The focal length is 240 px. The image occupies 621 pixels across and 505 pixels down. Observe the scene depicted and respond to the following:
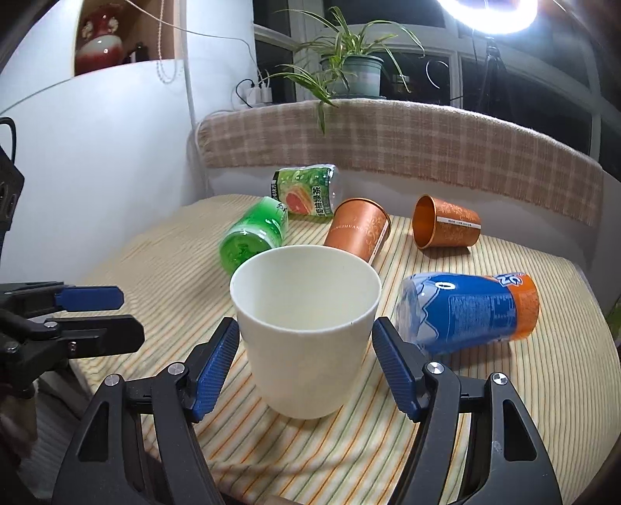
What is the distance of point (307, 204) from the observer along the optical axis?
0.347 m

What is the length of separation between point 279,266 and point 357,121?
1.101 ft

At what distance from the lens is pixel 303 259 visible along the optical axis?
14.1 cm

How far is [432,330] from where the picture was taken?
0.134 meters

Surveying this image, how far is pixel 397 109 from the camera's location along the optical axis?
12.21 inches

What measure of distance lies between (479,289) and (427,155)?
0.279m

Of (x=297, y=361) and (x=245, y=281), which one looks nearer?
(x=297, y=361)

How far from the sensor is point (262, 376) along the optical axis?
0.108m

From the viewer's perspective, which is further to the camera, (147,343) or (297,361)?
(147,343)

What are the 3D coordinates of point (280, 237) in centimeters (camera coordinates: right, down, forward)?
(-2.9, -2.3, 26.5)

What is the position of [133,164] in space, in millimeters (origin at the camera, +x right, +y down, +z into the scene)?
(-370, -202, 385)

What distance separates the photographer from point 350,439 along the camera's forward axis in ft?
0.394

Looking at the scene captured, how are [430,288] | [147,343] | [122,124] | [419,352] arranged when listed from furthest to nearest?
[122,124], [147,343], [430,288], [419,352]

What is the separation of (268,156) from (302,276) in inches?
15.74

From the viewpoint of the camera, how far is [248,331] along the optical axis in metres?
0.097

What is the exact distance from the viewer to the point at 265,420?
0.135 m

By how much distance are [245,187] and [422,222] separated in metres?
0.404
